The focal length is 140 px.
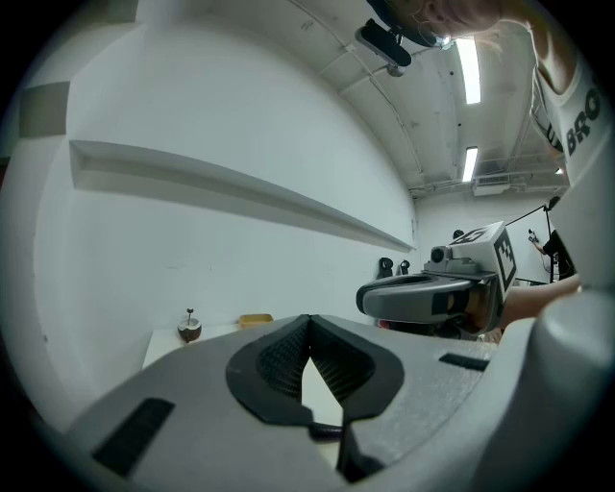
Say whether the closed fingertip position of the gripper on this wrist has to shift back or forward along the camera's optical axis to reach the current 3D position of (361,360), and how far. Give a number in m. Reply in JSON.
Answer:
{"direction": "back", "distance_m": 0.055}

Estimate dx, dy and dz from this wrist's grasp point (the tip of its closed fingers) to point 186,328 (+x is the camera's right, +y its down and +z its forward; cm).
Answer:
(-47.8, 27.0, 30.6)

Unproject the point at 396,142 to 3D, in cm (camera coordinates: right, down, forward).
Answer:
(153.0, -178.4, 199.8)

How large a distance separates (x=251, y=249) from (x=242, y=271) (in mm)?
127

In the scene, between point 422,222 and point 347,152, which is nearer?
point 347,152

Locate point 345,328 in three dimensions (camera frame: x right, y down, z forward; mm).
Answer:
(24, 54, 85)

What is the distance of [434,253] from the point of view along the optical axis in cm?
15.1

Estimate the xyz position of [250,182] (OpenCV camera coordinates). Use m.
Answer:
(-0.293, -0.315, 0.668)

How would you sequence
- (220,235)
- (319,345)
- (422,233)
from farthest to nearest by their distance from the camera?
(422,233), (220,235), (319,345)

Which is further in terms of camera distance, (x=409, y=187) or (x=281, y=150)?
(x=409, y=187)

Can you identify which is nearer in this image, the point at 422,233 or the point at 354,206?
the point at 354,206

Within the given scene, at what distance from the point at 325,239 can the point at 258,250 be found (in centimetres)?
56.2

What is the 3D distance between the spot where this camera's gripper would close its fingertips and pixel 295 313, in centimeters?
92.5

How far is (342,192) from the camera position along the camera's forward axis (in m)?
1.105

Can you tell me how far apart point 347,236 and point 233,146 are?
114.6 cm

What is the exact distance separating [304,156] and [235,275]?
2.679 ft

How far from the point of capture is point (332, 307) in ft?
3.889

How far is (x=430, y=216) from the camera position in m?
3.447

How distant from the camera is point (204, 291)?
1.909 feet

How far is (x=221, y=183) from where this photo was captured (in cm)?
64.6

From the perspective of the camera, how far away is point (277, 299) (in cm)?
84.3

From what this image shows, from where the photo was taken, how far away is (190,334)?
16.39 inches

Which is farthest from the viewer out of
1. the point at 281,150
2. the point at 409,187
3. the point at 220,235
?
the point at 409,187

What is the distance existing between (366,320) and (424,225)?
3635mm

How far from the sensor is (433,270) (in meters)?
0.150

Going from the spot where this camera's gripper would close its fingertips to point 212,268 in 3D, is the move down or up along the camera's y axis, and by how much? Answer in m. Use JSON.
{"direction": "down", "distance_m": 0.062}

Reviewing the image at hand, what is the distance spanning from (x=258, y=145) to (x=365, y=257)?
1.488 metres
